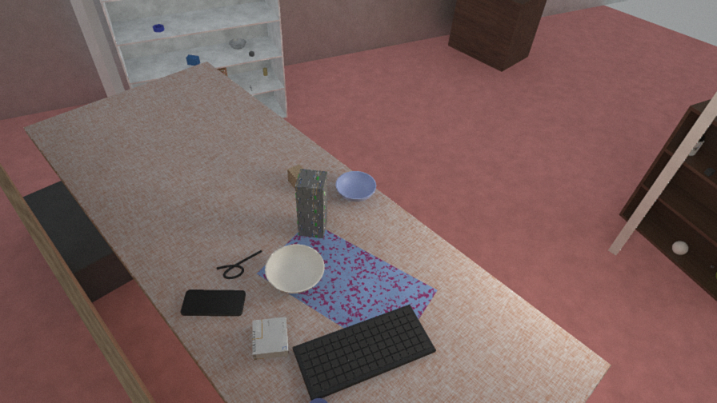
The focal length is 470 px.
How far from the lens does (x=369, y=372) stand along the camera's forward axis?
103.5 cm

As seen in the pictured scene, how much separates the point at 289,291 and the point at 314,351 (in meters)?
0.16

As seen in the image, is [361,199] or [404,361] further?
[361,199]

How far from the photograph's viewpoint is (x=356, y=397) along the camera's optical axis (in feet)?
3.31

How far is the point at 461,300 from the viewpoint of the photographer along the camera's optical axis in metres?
1.19

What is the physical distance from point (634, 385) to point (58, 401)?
2280 millimetres

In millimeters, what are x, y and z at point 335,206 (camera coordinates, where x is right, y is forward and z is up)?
(-67, 1397, -15)

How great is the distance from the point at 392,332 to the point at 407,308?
0.251 ft

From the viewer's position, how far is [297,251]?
123.9 cm

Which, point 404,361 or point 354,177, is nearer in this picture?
point 404,361

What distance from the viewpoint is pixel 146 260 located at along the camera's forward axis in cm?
123.1

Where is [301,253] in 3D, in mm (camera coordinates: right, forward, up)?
(-150, 1240, -138)

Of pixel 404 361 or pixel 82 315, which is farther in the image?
pixel 404 361

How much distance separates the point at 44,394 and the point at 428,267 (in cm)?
159.5

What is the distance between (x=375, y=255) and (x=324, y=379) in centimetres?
37.3

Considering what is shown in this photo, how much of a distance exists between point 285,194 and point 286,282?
0.32 m

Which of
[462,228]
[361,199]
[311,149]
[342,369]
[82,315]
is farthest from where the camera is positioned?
[462,228]

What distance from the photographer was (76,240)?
204.8cm

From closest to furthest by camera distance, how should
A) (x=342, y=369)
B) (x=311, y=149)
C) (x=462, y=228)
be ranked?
(x=342, y=369)
(x=311, y=149)
(x=462, y=228)

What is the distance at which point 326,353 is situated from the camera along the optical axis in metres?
1.06

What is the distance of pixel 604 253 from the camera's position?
2429 millimetres

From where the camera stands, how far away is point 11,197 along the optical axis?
1002 millimetres

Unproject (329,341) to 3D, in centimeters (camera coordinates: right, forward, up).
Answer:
(-6.7, 107.8, -31.9)
